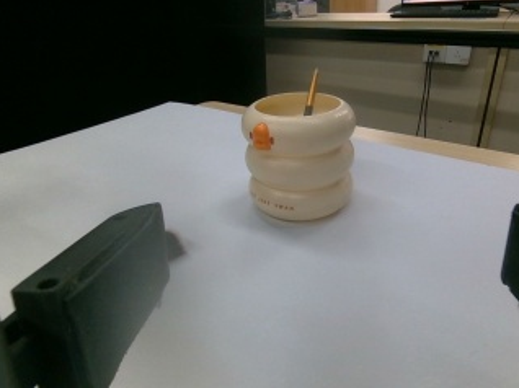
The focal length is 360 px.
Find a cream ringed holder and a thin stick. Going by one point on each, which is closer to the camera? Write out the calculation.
Cream ringed holder: at (301, 155), depth ≈ 29.3 cm
Thin stick: at (312, 92), depth ≈ 34.6 cm
Comparison: 29.3 < 34.6
Closer: cream ringed holder
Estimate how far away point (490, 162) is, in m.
0.47
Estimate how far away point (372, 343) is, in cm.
21.5
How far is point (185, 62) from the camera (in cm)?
137.9
